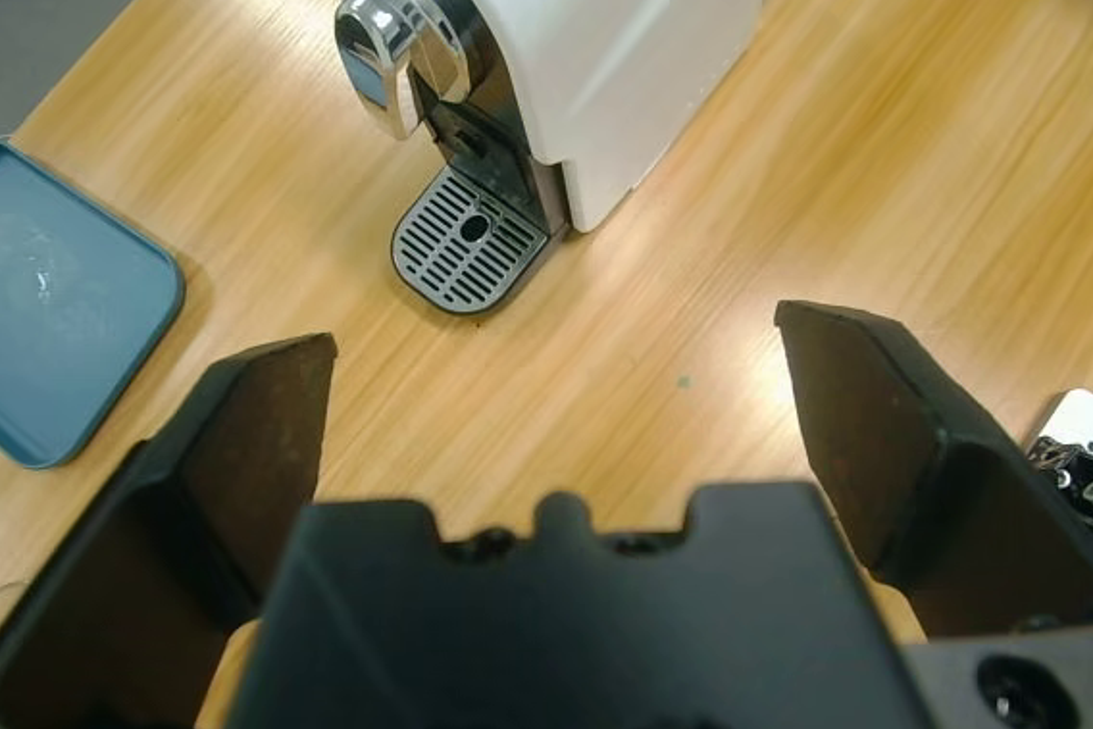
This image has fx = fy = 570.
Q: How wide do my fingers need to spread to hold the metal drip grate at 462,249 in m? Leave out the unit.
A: 0.083
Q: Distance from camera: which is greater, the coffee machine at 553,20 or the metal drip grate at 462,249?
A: metal drip grate
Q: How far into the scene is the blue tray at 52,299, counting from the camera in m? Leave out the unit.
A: 0.399
